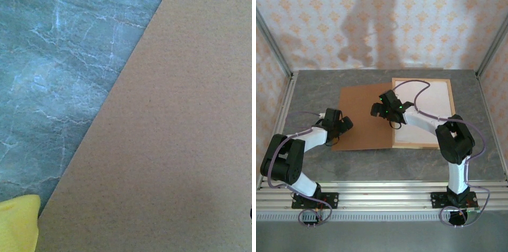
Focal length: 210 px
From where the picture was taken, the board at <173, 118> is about 4.5 inches away.
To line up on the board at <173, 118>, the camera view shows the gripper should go up.
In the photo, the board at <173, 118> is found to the right of the gripper.
